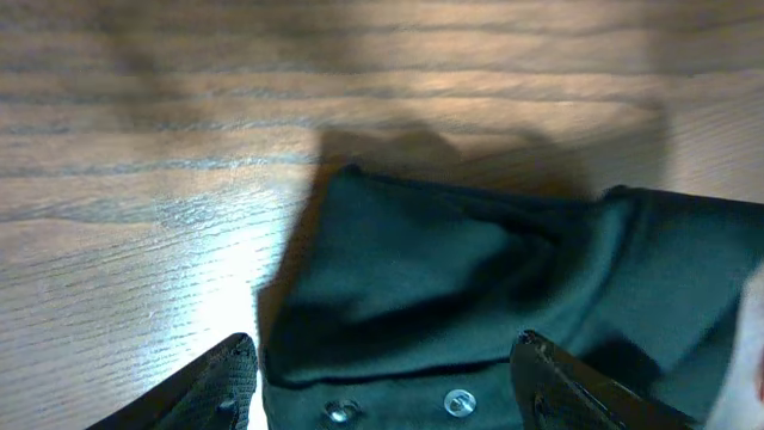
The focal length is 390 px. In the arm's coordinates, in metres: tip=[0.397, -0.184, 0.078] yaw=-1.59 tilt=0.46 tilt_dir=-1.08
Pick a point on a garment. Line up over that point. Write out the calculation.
Garment: at (478, 286)
Where the gripper would land: (313, 258)
Offset right in the image ≈ 0.065 m
Offset up in the image ≈ -0.013 m
Image right, in the arm's axes = (cos(yaw), sin(yaw)) = (cos(-1.59), sin(-1.59)) = (-0.019, -1.000)
Image up, in the arm's axes = (-sin(yaw), cos(yaw)) = (1.000, -0.019)
Move = offset right · image right + offset up · image up = 0.065 · (-0.019, -1.000) + (-0.013) · (1.000, -0.019) = (-0.014, -0.065) m
New position = tip + move = (0.397, -0.184) + (-0.014, -0.065) = (0.383, -0.249) m
Length of the move = √((-0.014)² + (-0.065)²) = 0.066 m
Lined up before the move (within 0.02 m)? 0.066 ≥ 0.02, so no
